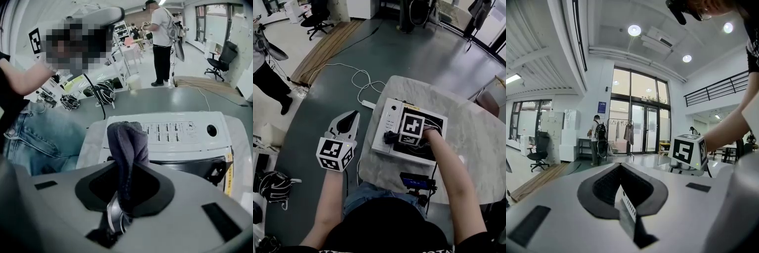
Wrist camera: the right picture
What's farther from the viewpoint: the spot at pixel (569, 67) or the spot at pixel (618, 67)?

The more distant is the spot at pixel (618, 67).

What's the distance from my viewpoint to the spot at pixel (570, 118)?

The spot at pixel (570, 118) sits about 1.81 meters away.

How far does the spot at pixel (635, 93) lie from the point of view of this shot?

It's 3.37 meters away.

How far does the spot at pixel (648, 81) lie from the point of view of this shot?

The depth is 3.77 meters.

